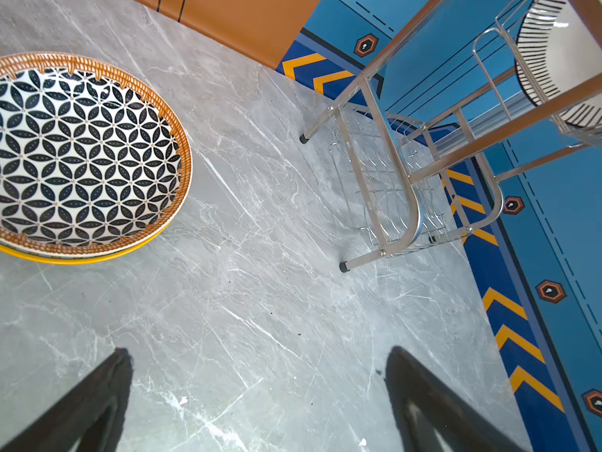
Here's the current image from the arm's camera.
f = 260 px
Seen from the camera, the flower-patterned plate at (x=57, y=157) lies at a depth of 0.265 metres.
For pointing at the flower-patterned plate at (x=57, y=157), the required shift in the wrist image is up.
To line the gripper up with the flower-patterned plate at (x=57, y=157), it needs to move 0.206 metres left.
